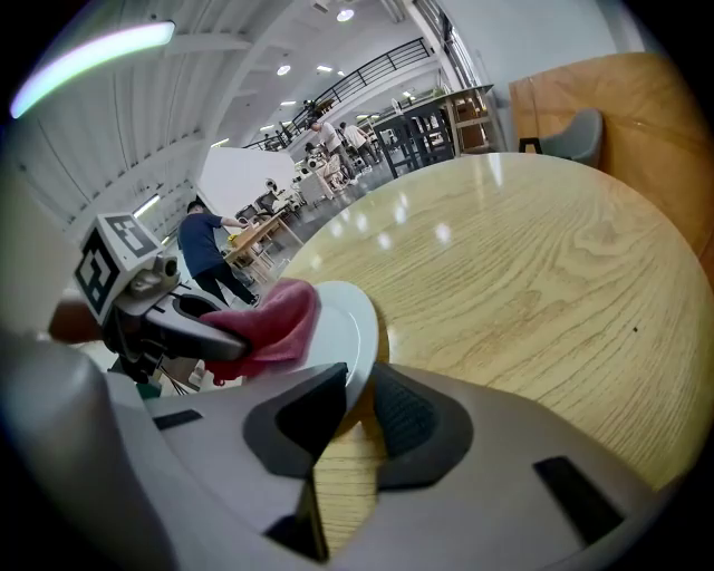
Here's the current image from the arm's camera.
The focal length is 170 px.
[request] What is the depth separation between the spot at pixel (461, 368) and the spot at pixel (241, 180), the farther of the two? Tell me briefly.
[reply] 372.2 cm more distance.
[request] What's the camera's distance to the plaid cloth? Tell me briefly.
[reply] The camera can't see the plaid cloth from here.
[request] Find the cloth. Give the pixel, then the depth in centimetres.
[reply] (268, 326), 16.5 cm
